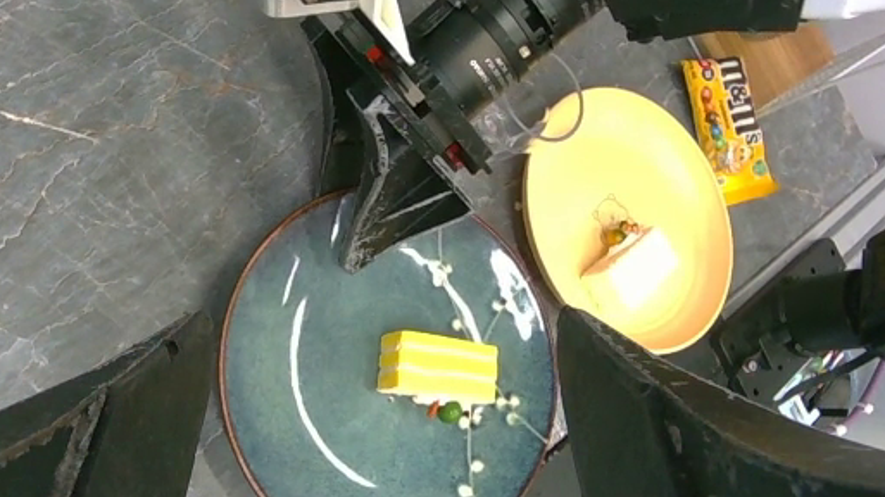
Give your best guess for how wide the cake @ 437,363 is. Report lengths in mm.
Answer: 38 mm
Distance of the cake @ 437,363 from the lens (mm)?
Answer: 379 mm
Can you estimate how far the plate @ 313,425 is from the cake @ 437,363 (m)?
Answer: 0.076 m
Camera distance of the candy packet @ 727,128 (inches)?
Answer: 22.5 in
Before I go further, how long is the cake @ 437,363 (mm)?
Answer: 72 mm
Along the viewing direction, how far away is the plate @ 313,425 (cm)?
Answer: 36.6 cm
